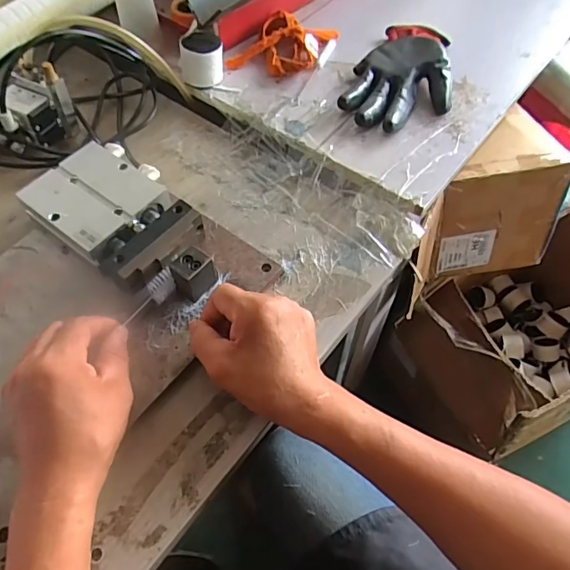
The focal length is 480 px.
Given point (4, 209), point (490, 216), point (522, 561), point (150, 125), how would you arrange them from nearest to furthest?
1. point (522, 561)
2. point (4, 209)
3. point (150, 125)
4. point (490, 216)

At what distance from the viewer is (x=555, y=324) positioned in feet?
3.513

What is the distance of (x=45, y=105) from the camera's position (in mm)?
527

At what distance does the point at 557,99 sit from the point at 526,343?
1.742ft

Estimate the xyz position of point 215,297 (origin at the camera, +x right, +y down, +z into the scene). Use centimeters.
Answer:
(-5.6, 1.0, 38.6)

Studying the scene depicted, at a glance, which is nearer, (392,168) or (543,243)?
(392,168)

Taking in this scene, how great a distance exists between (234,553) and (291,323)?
2.751 feet

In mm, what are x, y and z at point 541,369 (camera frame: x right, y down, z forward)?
(544, 180, 1029)

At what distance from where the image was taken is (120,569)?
0.342 meters

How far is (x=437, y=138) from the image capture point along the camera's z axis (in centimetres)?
55.4

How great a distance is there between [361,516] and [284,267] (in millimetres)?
258

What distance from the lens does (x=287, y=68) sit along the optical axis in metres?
0.607

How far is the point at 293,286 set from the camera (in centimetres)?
46.7

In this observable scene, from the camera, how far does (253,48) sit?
0.626 meters

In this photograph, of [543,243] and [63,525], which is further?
[543,243]

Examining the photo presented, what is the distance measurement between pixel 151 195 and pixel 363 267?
0.715 ft

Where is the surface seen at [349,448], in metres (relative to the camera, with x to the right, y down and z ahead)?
(0.047, 0.118, 0.349)

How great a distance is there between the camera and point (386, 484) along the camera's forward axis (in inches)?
13.66

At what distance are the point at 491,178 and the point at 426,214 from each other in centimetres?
13.7

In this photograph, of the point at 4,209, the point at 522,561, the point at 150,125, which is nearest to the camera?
the point at 522,561

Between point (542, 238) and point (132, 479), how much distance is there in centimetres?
74.5

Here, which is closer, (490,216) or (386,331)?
(490,216)

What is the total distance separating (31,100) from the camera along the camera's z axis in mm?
534
